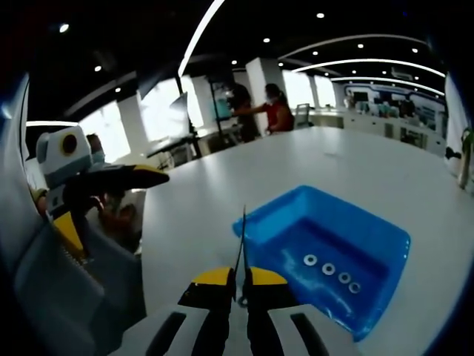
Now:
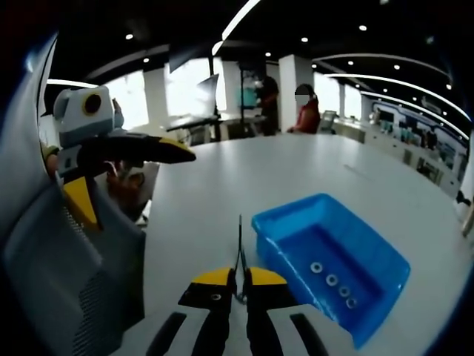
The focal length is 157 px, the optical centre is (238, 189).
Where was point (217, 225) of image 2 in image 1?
[206, 238]
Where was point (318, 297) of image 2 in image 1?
[317, 289]
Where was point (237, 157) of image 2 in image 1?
[219, 169]
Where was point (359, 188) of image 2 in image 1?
[343, 172]
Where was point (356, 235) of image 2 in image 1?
[344, 219]
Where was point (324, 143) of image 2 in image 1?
[302, 137]
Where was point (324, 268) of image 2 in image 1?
[318, 259]
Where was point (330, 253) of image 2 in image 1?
[322, 242]
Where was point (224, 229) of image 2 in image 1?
[213, 241]
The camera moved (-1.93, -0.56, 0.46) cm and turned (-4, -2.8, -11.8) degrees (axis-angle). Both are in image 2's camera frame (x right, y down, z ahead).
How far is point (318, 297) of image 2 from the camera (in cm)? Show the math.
Match in image 1: (317, 289)
Lens distortion: too large to triangulate
Estimated depth ≈ 12.2 cm
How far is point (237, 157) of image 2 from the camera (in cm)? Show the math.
Match in image 1: (219, 169)
Lens distortion: small
Without the rotation = (219, 169) rotated by (4, 2.8, 11.8) degrees = (232, 155)
Shift in x = 232 − 237 = -5 px, too small to triangulate
Estimated depth ≈ 50.9 cm
